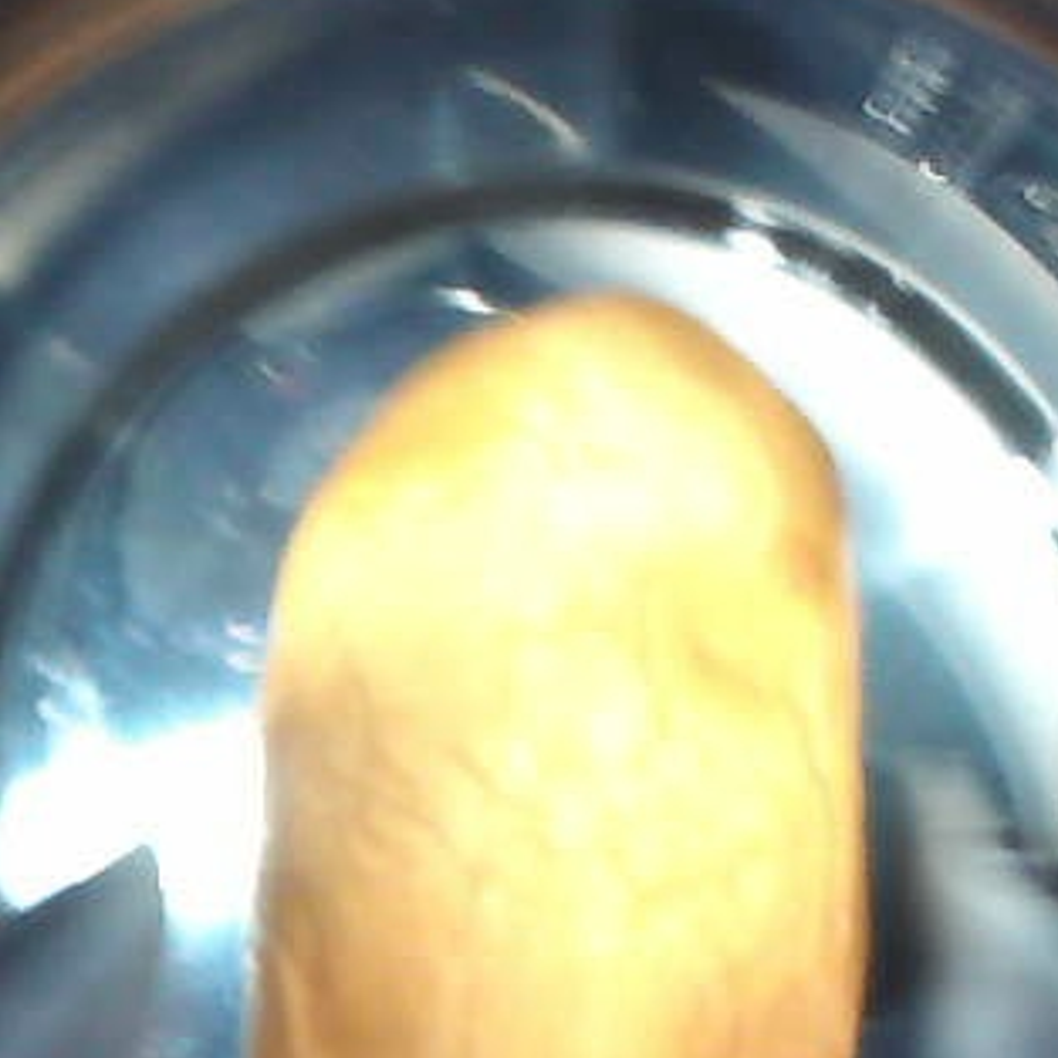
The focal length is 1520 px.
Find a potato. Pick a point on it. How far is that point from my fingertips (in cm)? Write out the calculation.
Where the fingertips would meet: pixel (562, 840), depth ≈ 13.4 cm
Potato: pixel (556, 806), depth ≈ 10.2 cm
Ahead = object depth - fingertip depth = 10.2 - 13.4 = -3.2 cm
Right of the fingertips ≈ 0.0 cm
Down from the fingertips ≈ -0.9 cm
Total distance = √(ahead² + right² + down²) = √((-3.2)² + 0.0² + (-0.9)²) = 3.3 cm
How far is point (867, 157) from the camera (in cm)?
17.0
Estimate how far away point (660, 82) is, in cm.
17.0
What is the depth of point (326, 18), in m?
0.16
